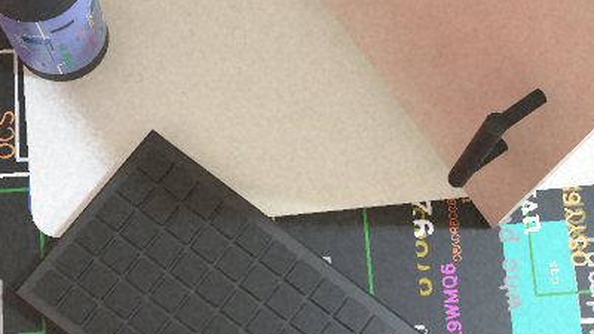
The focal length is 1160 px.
The actual distance between the point at (x=156, y=189) and the point at (x=452, y=95) is close to 19.4 cm.
The camera sees the point at (x=452, y=95) at a depth of 65.3 cm.
The scene depth at the point at (x=524, y=187) is 63.6 cm.
Relative to the camera, the point at (x=45, y=299) sits at a depth of 70.2 cm.
